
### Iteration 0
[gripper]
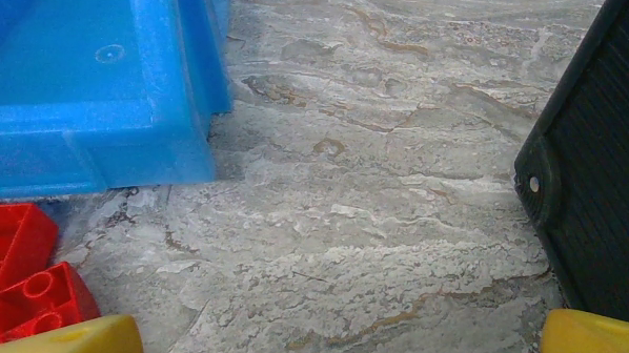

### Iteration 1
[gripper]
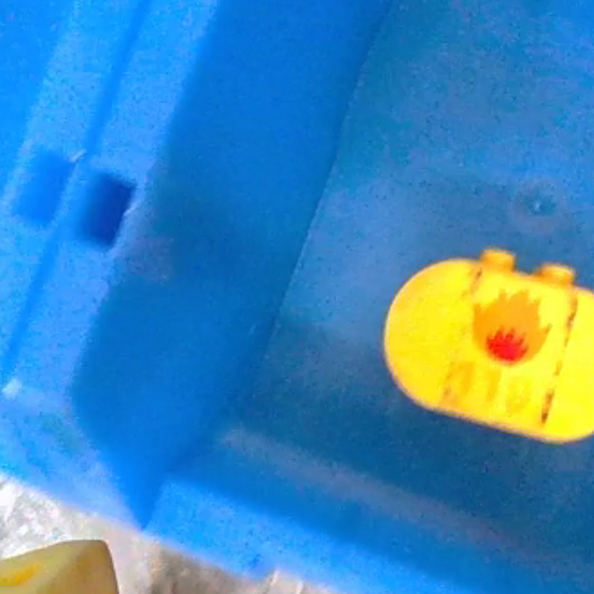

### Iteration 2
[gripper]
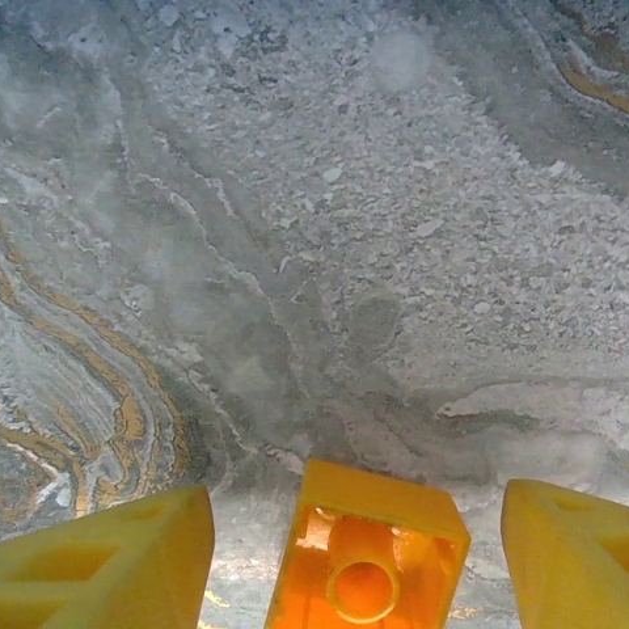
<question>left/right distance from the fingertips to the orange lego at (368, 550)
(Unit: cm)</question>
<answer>right by 0.2 centimeters</answer>
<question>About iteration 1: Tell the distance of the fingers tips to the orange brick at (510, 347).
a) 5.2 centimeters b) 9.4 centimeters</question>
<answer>b) 9.4 centimeters</answer>
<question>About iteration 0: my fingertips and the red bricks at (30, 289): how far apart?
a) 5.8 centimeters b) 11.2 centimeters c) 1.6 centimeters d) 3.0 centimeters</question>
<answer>b) 11.2 centimeters</answer>
